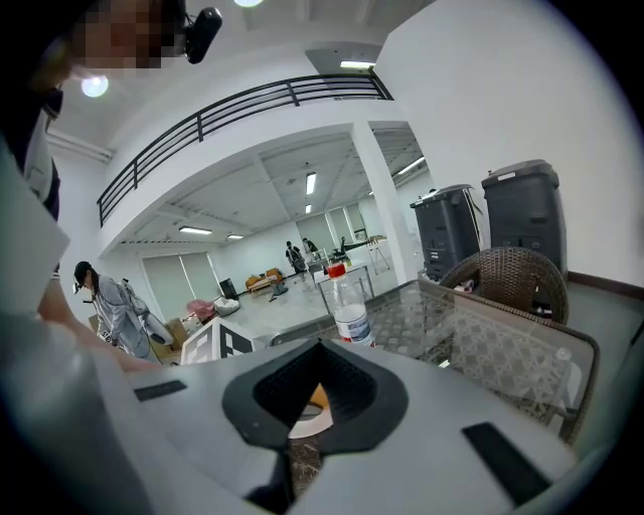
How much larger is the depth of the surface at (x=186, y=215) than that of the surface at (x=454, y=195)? 1.30 m.
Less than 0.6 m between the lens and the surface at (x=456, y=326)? yes
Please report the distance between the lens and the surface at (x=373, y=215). Maybe 4.88 m.
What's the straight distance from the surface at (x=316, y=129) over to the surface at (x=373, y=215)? approx 3.82 m
